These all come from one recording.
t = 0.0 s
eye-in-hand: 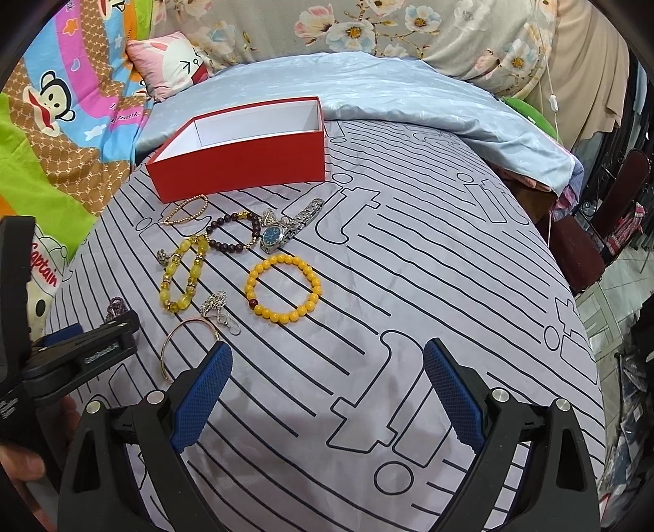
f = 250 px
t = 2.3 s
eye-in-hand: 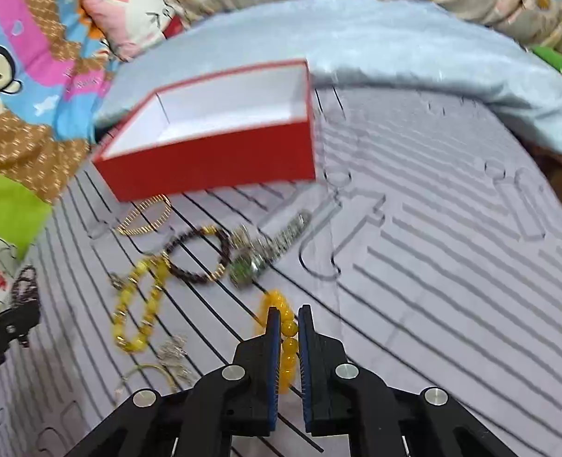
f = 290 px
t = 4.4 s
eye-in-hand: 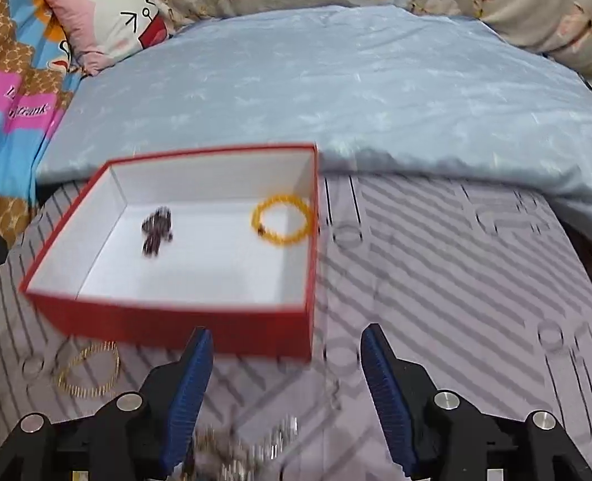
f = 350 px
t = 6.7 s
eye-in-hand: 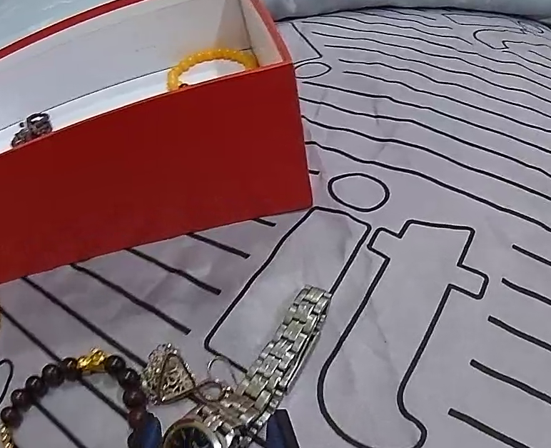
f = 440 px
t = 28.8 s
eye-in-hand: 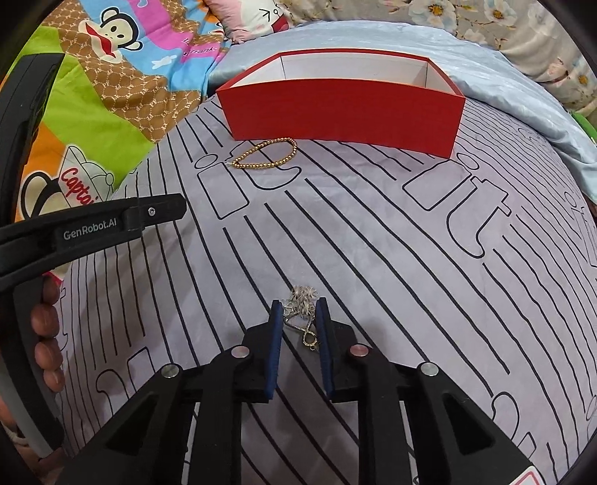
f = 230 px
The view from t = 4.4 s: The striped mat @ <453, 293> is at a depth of 10.3 in.
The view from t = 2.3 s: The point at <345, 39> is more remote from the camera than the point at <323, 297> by 11.9 in.
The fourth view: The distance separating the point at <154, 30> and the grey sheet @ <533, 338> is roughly 11.4 in.
